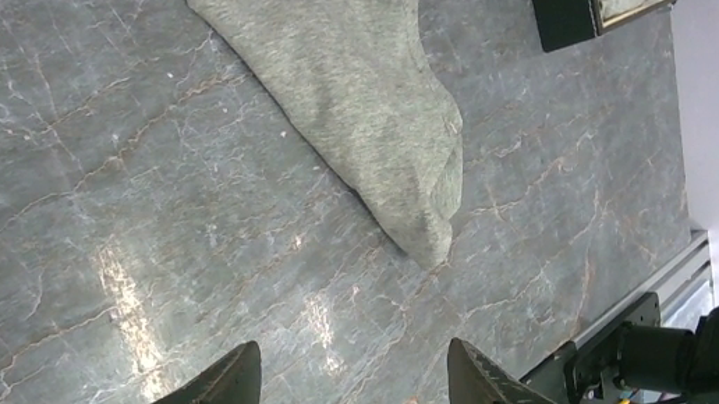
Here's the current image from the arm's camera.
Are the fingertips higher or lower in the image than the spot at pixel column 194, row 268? lower
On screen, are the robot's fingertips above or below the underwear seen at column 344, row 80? below
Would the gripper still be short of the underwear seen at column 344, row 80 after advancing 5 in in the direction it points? yes
